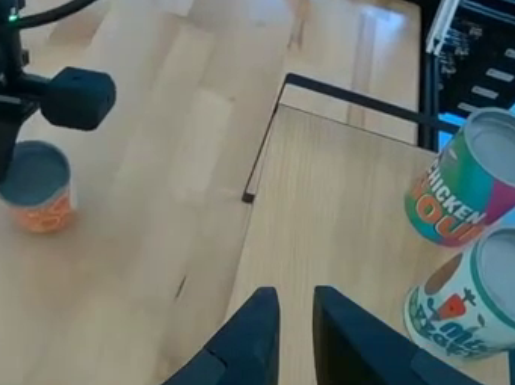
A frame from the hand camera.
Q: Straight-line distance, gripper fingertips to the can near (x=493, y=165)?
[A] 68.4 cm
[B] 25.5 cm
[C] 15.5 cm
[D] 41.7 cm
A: [B]
